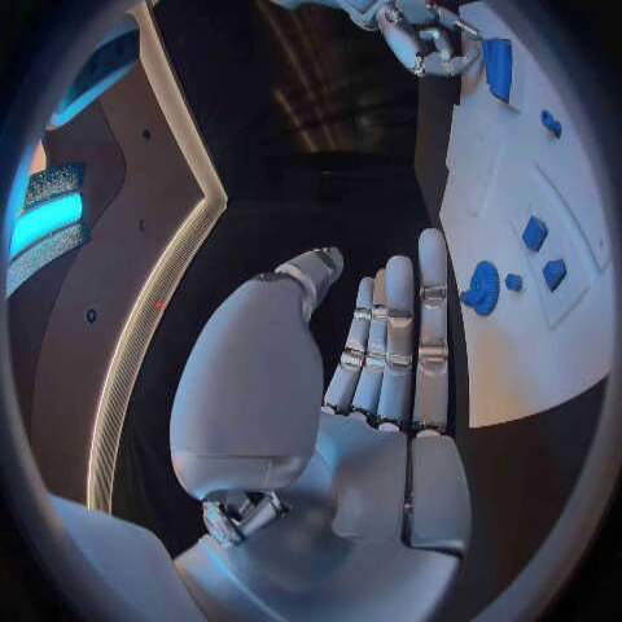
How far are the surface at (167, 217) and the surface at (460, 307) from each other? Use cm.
around 177.2cm
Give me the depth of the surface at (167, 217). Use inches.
around 41.7in
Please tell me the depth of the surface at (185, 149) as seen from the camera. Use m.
around 1.041m
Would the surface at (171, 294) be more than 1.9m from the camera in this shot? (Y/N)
N
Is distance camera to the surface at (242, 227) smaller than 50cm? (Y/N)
N
